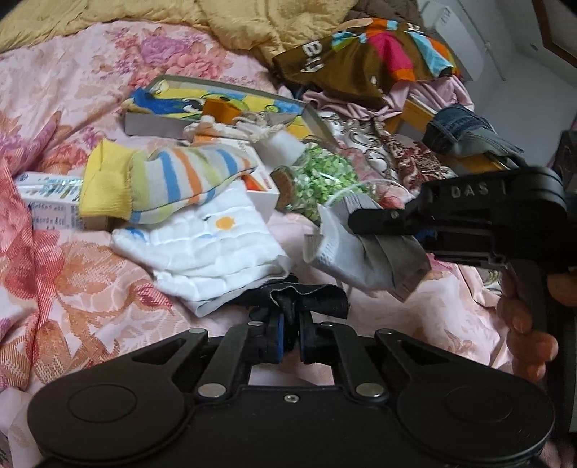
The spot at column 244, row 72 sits 23.5 inches from the camera.
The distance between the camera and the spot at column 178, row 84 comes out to 18.7 inches.
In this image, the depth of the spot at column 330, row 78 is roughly 22.3 inches.
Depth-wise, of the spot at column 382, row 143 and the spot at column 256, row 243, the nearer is the spot at column 256, row 243.
